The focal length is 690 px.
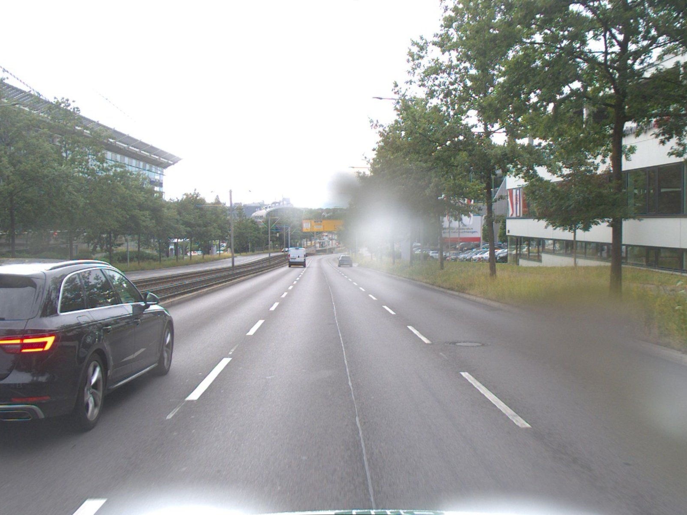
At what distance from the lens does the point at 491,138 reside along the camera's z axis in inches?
1031

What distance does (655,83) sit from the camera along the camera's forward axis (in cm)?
1523

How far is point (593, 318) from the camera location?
13.9 meters

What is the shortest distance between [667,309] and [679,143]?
4.65 meters

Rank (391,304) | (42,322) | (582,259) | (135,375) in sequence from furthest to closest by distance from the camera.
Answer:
(582,259), (391,304), (135,375), (42,322)

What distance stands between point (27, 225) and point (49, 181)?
16.1 ft

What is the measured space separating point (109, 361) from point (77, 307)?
0.56 metres

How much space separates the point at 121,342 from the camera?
6717mm

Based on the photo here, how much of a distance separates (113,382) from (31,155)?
5285cm

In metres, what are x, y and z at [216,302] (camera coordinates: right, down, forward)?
(-3.98, 1.36, 21.87)

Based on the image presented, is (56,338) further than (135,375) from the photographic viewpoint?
No

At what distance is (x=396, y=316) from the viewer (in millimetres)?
17235

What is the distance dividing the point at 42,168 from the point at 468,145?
36215 millimetres

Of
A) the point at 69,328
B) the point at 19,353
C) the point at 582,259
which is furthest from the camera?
the point at 582,259

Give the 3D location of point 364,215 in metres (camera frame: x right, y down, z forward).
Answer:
(2.27, -4.36, 75.40)

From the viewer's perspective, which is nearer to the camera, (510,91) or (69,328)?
(69,328)

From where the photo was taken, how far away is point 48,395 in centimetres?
504

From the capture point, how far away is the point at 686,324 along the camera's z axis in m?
11.2

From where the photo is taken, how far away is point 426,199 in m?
38.5

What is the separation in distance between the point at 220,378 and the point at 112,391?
2178 millimetres

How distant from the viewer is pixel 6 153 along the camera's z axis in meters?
48.9

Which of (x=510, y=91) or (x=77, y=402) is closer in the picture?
(x=77, y=402)

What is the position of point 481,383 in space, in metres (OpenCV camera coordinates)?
(1.68, 1.45, 8.39)
